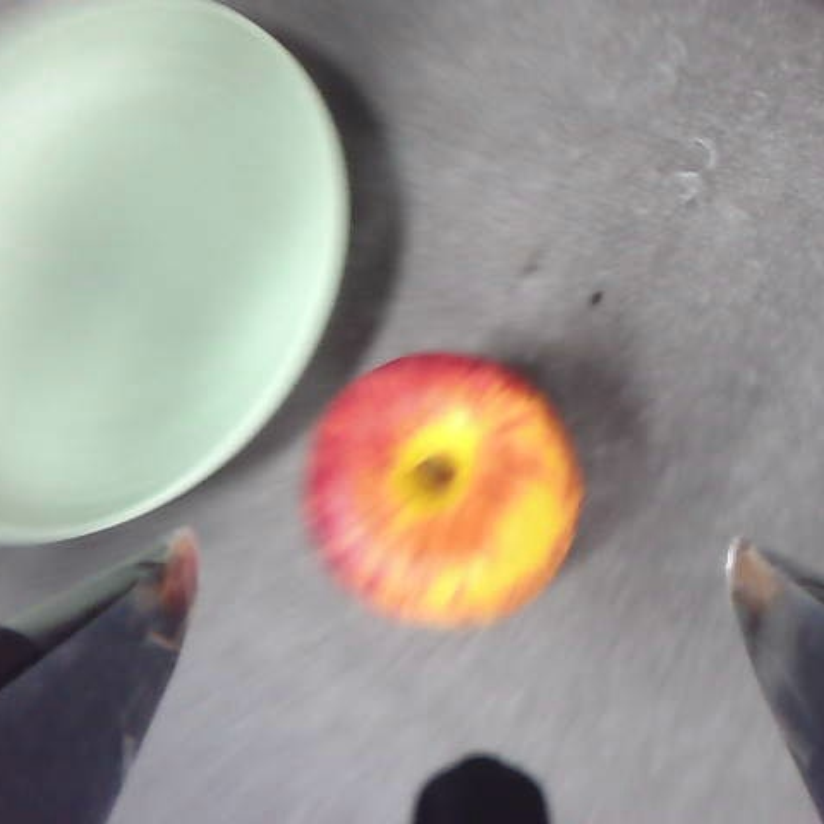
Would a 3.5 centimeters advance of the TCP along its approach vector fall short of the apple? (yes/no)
Yes
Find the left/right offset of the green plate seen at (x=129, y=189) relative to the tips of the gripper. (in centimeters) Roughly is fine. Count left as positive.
13
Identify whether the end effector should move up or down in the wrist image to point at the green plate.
up
